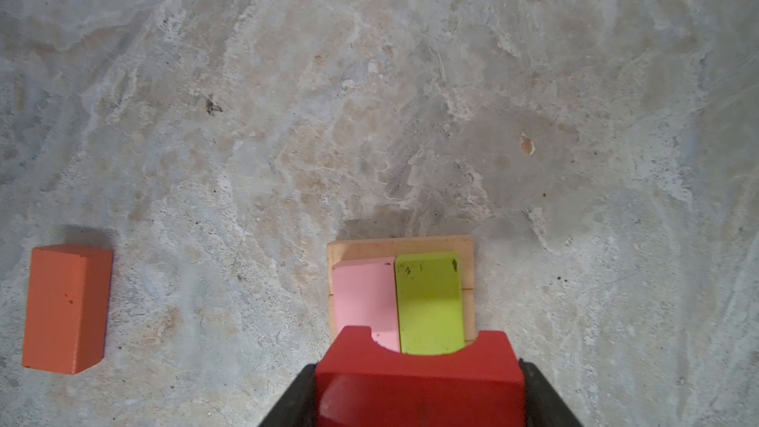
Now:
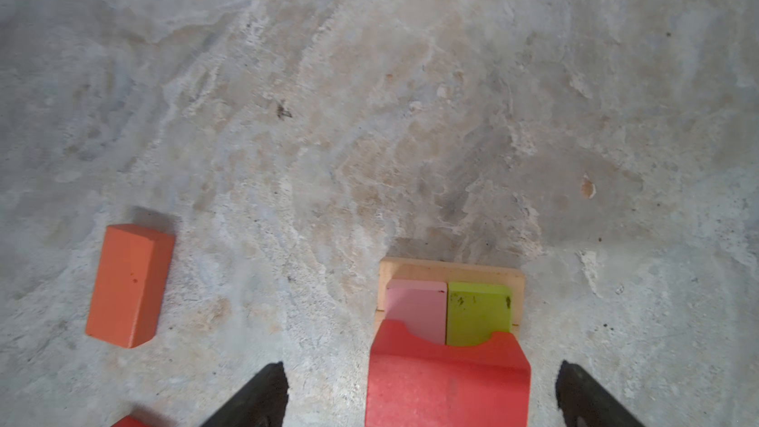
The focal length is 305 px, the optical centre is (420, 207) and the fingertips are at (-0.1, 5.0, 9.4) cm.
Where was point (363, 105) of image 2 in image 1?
[295, 90]
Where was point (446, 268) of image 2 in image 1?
[395, 242]
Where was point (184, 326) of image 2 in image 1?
[134, 343]
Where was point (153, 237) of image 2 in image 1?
[86, 254]
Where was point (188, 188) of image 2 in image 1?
[121, 198]
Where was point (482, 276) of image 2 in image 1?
[430, 245]
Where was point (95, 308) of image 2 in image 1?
[29, 339]
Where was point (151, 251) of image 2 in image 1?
[85, 268]
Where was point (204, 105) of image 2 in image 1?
[127, 110]
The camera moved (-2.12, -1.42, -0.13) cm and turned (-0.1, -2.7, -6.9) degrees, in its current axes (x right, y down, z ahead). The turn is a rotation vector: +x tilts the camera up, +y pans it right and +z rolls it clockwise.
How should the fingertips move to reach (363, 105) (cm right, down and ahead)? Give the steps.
Match in image 1: (295, 90)
Lens distortion: small
With the camera's turn undone = (295, 90) rotated by (0.1, 2.7, 6.9) degrees = (326, 78)
Disparity in x = 326 − 363 = -37 px
Pixels from centre = 326 − 420 = -94 px
Depth = (focal length × move right − pixels from centre × move ahead) ÷ disparity = (305 × (-2.12) − (-94) × (-0.13)) ÷ (-37) = (-646.6 − 12.22) ÷ (-37) = -658.82 ÷ (-37) = 17.8 cm
Right of the camera ≈ -3.3 cm
Down from the camera ≈ -5.6 cm
From the fingertips = (right, down, depth) − fingertips = (-3.3, -5.6, 17.8) − (-0.1, 5.0, 9.4) = (-3.2, -10.6, 8.4) cm
Between the fingers? no
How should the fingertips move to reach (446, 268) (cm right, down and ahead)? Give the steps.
Match in image 1: (395, 242)
Lens distortion: small
With the camera's turn undone = (395, 242) rotated by (0.1, 2.7, 6.9) degrees = (405, 239)
Disparity in x = 405 − 446 = -41 px
Pixels from centre = 405 − 420 = -15 px
Depth = (focal length × move right − pixels from centre × move ahead) ÷ disparity = (305 × (-2.12) − (-15) × (-0.13)) ÷ (-41) = (-646.6 − 1.95) ÷ (-41) = -648.55 ÷ (-41) = 15.8 cm
Right of the camera ≈ 1.4 cm
Down from the camera ≈ 2.9 cm
From the fingertips = (right, down, depth) − fingertips = (1.4, 2.9, 15.8) − (-0.1, 5.0, 9.4) = (1.5, -2.1, 6.4) cm
Between the fingers? no
